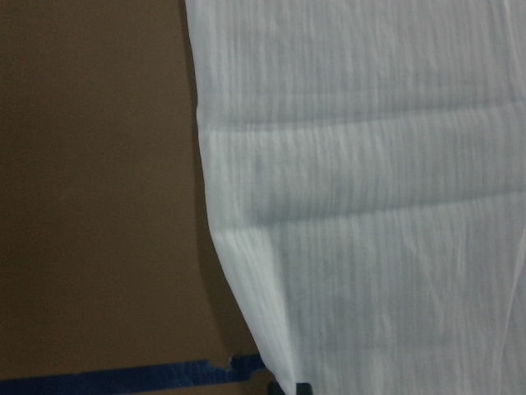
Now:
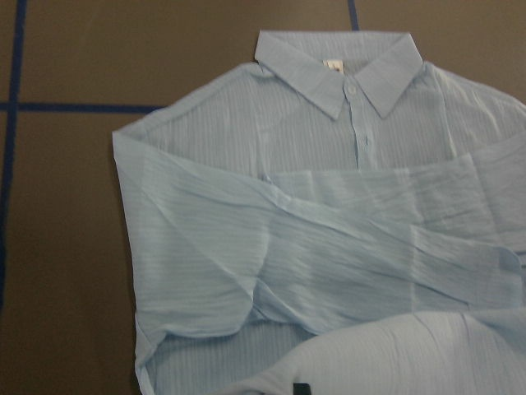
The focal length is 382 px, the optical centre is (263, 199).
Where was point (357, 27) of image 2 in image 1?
out of view
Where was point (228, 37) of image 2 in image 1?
out of view
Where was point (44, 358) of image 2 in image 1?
out of view
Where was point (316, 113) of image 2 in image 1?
out of view
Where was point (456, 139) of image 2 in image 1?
out of view
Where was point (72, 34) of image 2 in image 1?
out of view
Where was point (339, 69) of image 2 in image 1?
out of view
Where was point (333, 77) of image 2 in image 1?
out of view
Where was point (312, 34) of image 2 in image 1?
out of view
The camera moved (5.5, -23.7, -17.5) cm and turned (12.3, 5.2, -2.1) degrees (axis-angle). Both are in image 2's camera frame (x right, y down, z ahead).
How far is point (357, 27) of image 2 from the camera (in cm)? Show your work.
Match in image 1: out of view, so can't triangulate
Depth ≈ 53.6 cm
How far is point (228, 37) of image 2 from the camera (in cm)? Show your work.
Match in image 1: out of view, so can't triangulate
Depth ≈ 50.5 cm
